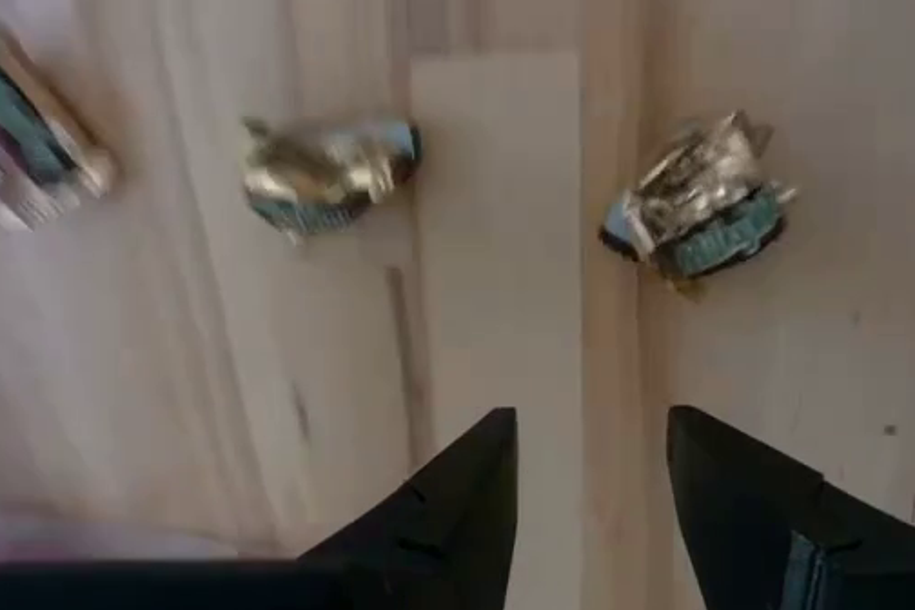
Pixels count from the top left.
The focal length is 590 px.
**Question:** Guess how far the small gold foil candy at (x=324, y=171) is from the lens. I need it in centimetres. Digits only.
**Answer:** 13.9

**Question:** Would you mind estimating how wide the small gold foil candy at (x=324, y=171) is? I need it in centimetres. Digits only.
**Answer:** 3.9

